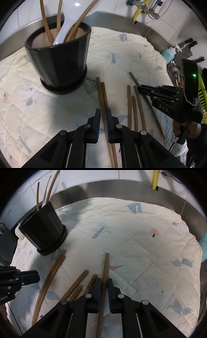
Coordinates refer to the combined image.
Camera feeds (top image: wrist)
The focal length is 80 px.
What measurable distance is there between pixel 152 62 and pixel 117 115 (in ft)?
0.942

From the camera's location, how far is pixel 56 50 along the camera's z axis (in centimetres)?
6.3

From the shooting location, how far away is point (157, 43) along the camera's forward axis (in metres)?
0.349

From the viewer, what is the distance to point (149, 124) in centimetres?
16.5

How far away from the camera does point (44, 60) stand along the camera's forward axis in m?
0.068

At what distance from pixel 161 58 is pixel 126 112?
348mm

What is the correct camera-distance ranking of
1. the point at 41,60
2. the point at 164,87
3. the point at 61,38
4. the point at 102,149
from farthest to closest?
the point at 164,87 → the point at 102,149 → the point at 61,38 → the point at 41,60

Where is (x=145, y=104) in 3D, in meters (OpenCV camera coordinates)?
(0.110, 0.040, 0.187)

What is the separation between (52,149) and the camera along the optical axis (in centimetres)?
4.6

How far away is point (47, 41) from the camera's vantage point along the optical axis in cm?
9.7

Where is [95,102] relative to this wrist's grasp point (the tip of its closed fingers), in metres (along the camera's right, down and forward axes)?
(-0.015, -0.009, 0.028)

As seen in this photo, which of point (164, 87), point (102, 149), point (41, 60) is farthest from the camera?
point (164, 87)

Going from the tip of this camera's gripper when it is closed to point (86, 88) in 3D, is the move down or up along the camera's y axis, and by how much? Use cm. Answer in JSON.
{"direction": "up", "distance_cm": 3.8}

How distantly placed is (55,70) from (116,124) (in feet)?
0.336

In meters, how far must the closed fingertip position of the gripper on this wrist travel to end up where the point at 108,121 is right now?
0.040

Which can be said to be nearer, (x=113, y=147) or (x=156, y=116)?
(x=113, y=147)

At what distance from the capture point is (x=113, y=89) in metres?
0.182

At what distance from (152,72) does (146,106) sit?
15.3 centimetres

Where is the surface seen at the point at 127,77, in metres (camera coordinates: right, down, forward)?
(0.064, -0.032, 0.209)

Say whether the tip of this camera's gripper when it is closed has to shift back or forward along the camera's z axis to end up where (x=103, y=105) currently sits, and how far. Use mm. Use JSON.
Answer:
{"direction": "forward", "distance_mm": 26}

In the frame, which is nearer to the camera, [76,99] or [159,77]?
[76,99]

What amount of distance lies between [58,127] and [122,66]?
221 millimetres

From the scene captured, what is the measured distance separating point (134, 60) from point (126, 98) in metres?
0.155

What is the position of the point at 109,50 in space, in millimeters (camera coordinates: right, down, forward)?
(18, -128, 239)

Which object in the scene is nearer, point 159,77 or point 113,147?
point 113,147

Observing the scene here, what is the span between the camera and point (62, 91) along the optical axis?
0.138 m

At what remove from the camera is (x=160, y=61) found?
0.971 ft
